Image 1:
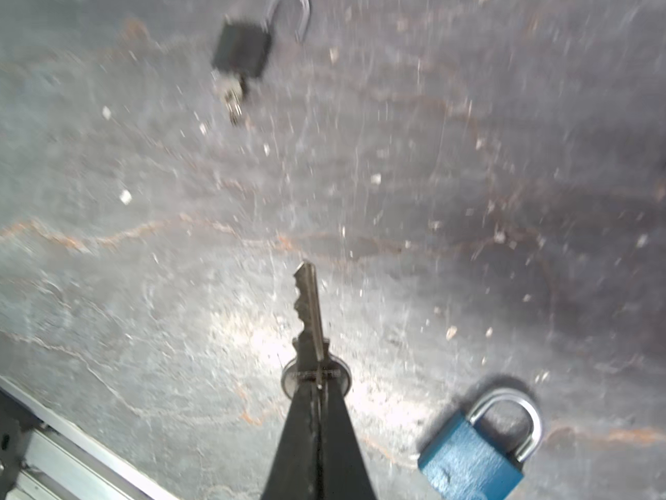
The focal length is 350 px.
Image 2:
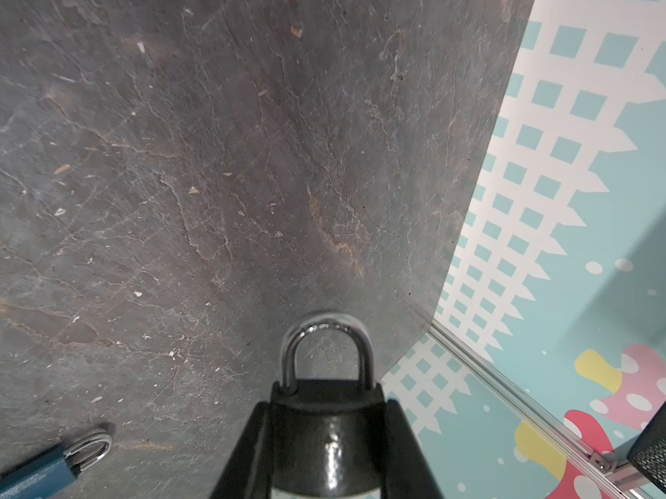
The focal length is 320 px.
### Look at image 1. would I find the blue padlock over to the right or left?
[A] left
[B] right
B

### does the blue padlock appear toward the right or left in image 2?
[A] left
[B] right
A

